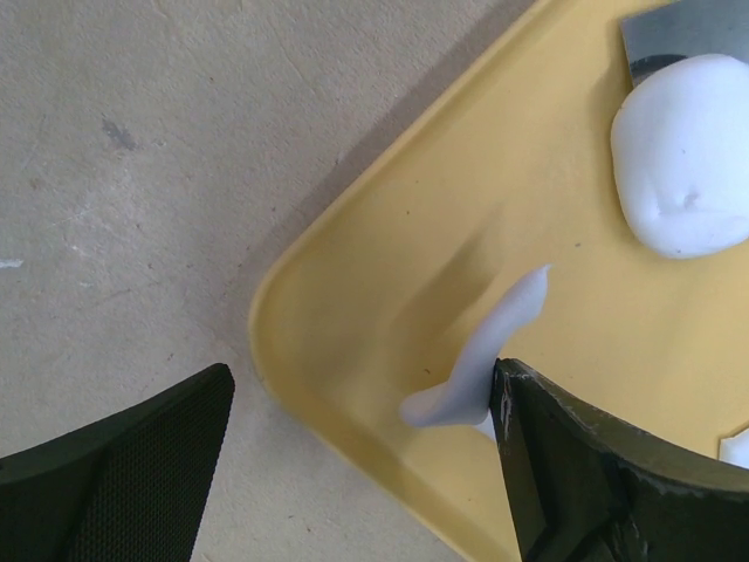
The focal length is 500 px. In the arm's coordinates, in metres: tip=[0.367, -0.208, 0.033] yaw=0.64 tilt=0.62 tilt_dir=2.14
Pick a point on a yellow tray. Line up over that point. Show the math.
Yellow tray: at (701, 344)
Spot straight below the gripper: (366, 345)
Error right in the image ~ 0.121 m
Error up in the image ~ -0.004 m
Image right, in the arm's axes = (cos(yaw), sin(yaw)) = (cos(0.64), sin(0.64)) = (0.802, 0.597)
Image up, in the arm's axes = (-sin(yaw), cos(yaw)) = (-0.597, 0.802)
Move = error right * image right + error up * image up = 0.121 * (0.802, 0.597) + (-0.004) * (-0.597, 0.802) = (0.099, 0.069) m
New position = tip + move = (0.367, -0.208) + (0.099, 0.069) = (0.466, -0.139) m
Length of the move = sqrt(0.099**2 + 0.069**2) = 0.121 m
Already lined up (within 0.02 m)? 0.121 >= 0.02, so no
